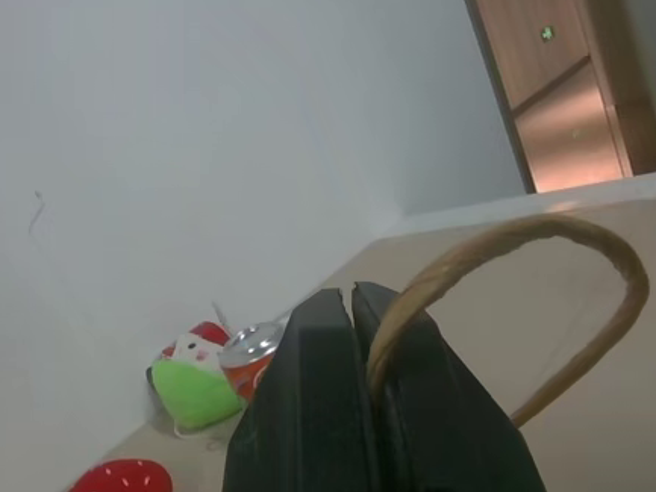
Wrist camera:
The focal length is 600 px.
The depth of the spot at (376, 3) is 96.4 centimeters.
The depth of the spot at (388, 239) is 87.4 centimeters.
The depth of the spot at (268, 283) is 75.2 centimeters.
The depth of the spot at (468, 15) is 116.5 centimeters.
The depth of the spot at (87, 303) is 58.4 centimeters.
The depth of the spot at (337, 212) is 85.1 centimeters.
